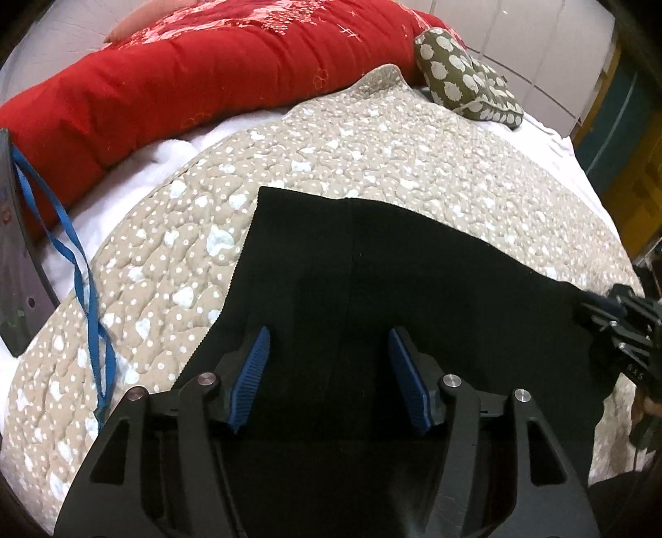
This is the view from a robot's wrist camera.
Can you tell me whether pixel (514, 233) or pixel (303, 452) is closer to the camera? -> pixel (303, 452)
Is pixel (451, 147) nearer the camera than pixel (286, 462) is? Reply YES or NO. -> NO
Next: pixel (318, 434) or pixel (227, 218), which is closer to the camera? -> pixel (318, 434)
